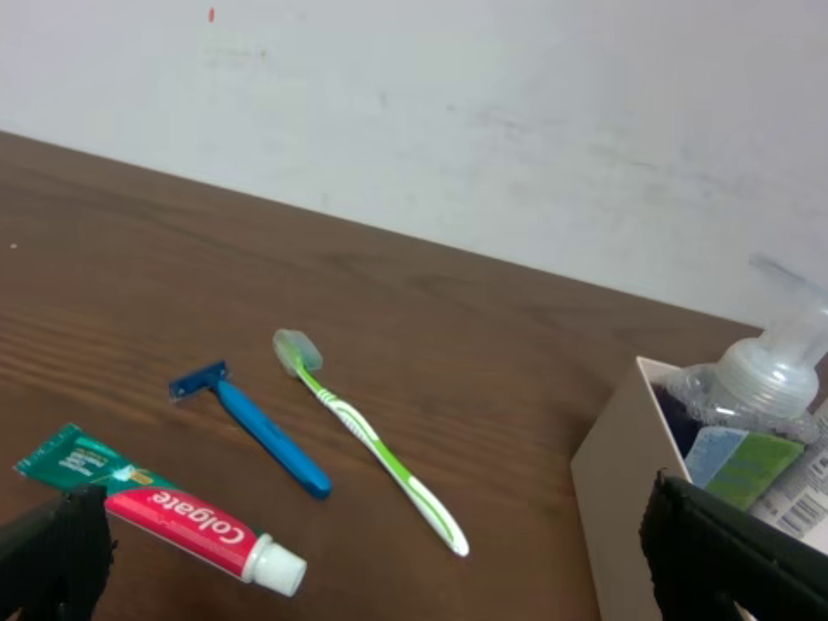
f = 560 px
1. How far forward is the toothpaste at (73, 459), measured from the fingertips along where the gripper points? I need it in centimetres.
14.1 cm
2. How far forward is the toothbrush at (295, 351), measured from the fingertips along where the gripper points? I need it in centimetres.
25.9 cm
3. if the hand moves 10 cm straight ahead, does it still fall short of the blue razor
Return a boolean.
True
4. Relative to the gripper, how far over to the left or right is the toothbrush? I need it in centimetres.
Left by 4.8 cm
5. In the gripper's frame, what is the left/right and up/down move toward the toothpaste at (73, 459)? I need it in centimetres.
Left by 14.2 cm; down by 11.2 cm
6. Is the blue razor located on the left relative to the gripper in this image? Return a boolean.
True
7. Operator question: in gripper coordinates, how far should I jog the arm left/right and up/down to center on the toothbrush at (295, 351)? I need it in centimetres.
Left by 4.8 cm; down by 11.9 cm
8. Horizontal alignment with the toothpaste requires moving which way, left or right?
Left
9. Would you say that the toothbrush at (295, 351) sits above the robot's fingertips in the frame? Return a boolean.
True
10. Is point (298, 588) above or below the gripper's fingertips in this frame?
Below
